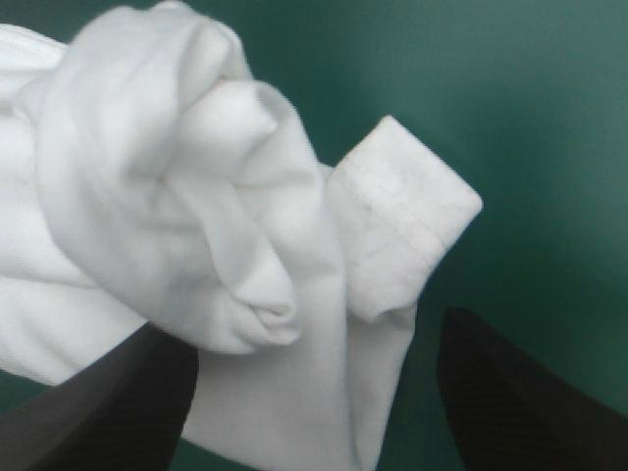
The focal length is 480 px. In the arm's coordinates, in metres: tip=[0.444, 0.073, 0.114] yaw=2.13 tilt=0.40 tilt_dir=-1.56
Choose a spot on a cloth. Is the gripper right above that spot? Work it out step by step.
Cloth: pixel (201, 218)
Spot straight below the gripper: (318, 340)
Error right in the image ≈ -0.016 m
Error up in the image ≈ 0.035 m
Image right, in the arm's axes = (cos(yaw), sin(yaw)) = (cos(2.13), sin(2.13)) = (-0.531, 0.848)
Image up, in the arm's axes = (-sin(yaw), cos(yaw)) = (-0.848, -0.531)
Move = error right × image right + error up × image up = -0.016 × (-0.531, 0.848) + 0.035 × (-0.848, -0.531) = (-0.021, -0.032) m
Goal = tip + move = (0.444, 0.073) + (-0.021, -0.032) = (0.423, 0.041) m
Distance to move = √((-0.021)² + (-0.032)²) = 0.038 m
Lined up (within 0.02 m)? 0.038 ≥ 0.02, so no
